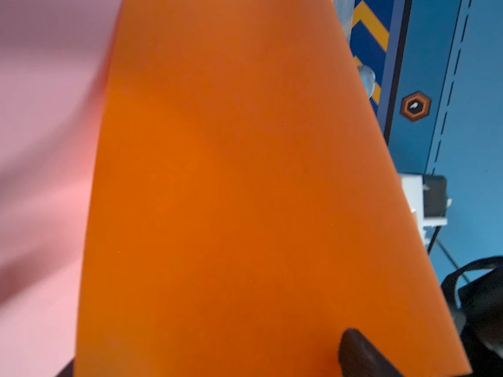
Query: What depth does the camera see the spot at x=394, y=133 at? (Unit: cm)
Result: Around 54.3 centimeters
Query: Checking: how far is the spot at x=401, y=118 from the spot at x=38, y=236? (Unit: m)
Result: Around 0.566 meters
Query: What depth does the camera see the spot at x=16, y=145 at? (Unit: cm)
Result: Around 8.2 centimeters
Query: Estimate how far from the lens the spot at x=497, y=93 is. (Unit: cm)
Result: Around 46.7 centimeters
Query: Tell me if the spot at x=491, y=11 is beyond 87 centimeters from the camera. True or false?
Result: False
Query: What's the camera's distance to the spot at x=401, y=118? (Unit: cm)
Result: Around 53.2 centimeters
